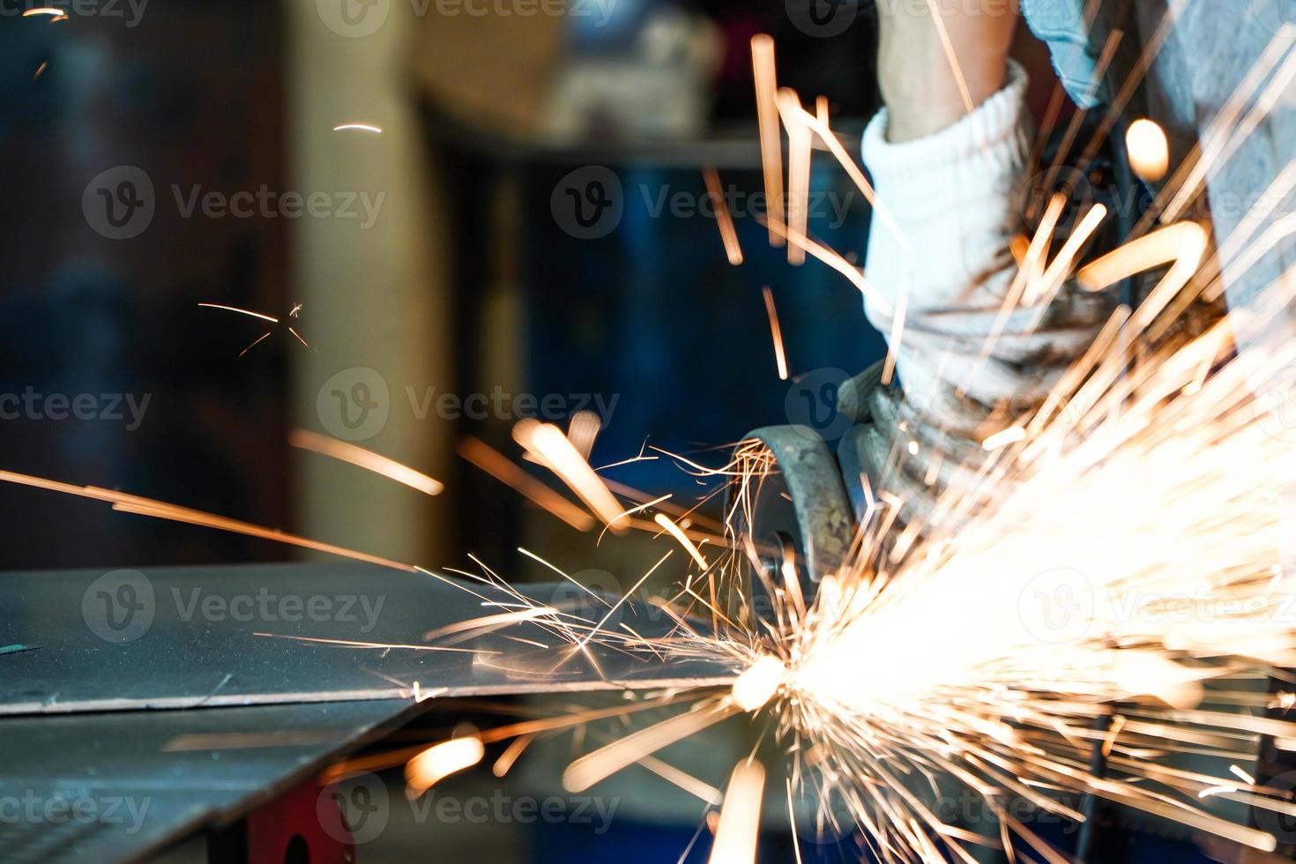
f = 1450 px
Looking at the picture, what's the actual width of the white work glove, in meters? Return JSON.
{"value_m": 0.114}
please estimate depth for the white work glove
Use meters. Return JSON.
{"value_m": 0.665}
